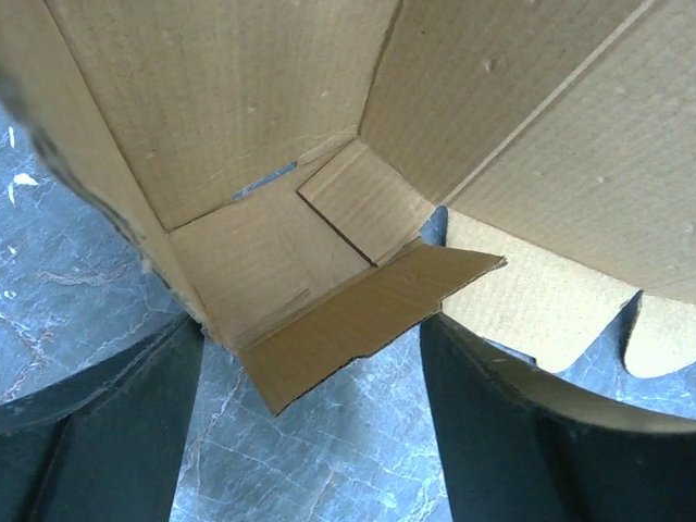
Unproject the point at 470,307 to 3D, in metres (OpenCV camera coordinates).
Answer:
(0.050, 0.019, 0.198)

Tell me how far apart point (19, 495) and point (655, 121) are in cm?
15.2

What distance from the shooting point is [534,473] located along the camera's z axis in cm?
7.3

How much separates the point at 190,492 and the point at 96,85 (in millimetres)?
136

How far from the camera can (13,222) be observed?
0.529 feet

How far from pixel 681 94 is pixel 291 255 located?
12.8 cm

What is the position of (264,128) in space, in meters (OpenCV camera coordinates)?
(-0.027, -0.042, 0.150)

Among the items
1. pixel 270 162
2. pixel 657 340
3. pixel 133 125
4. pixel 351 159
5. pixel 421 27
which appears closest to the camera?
pixel 133 125

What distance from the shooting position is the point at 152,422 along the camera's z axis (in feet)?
0.321

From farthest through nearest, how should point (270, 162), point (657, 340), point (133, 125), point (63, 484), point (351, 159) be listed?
point (657, 340)
point (351, 159)
point (270, 162)
point (133, 125)
point (63, 484)

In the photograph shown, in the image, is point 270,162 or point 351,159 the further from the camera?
point 351,159

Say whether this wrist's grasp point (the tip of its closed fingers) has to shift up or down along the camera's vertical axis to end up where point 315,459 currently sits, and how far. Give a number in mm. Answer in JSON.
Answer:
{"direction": "down", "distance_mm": 55}

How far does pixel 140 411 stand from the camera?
0.091 m

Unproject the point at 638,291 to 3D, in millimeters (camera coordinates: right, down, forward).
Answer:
(128, 14, 215)

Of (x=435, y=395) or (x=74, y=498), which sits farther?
(x=435, y=395)

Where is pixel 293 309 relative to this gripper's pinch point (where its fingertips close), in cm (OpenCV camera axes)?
(-0.9, 0.0, 3.2)

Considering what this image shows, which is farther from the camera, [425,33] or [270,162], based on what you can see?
[270,162]

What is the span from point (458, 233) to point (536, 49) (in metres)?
0.091

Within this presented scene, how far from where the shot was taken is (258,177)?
17.7 centimetres

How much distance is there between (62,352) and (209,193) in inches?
3.02

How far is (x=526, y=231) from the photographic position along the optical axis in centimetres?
19.8

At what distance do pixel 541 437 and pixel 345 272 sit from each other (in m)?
0.124

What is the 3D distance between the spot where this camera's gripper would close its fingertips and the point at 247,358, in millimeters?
36

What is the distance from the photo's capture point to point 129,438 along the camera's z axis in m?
0.086

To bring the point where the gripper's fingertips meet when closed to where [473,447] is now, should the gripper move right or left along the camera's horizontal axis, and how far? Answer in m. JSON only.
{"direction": "right", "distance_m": 0.038}

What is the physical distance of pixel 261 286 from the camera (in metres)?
0.179

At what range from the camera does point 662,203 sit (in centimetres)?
15.3
